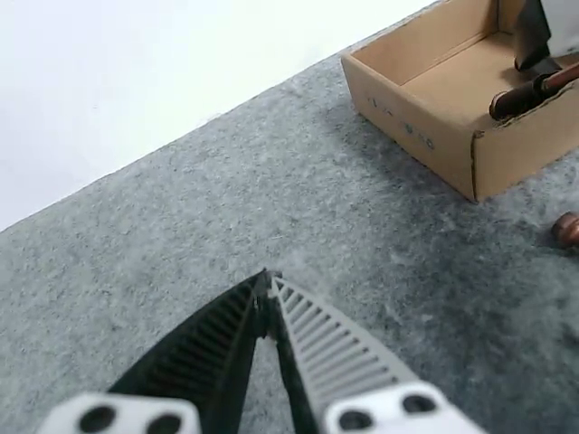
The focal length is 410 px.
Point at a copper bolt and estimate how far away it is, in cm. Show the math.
Pixel: (567, 230)
Endpoints: (564, 213), (564, 247)
Size in pixels = 247 − 213 = 34 px
Actual size ≈ 1.7 cm
Distance = focal length × actual size / size in pixels = 410 × 1.7 / 34 = 20.5 cm
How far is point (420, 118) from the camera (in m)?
0.249
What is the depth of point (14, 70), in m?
0.387
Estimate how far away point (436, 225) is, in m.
0.231
